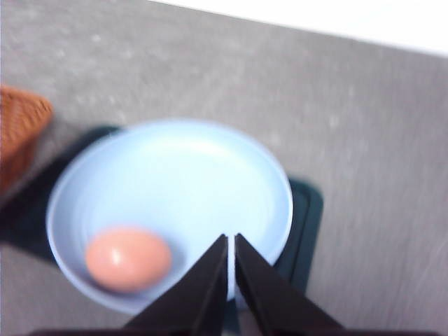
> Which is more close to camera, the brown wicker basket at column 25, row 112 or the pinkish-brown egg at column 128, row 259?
the pinkish-brown egg
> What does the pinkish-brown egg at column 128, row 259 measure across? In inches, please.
2.3 in
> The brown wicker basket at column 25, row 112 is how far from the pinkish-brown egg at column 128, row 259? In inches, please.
7.4 in
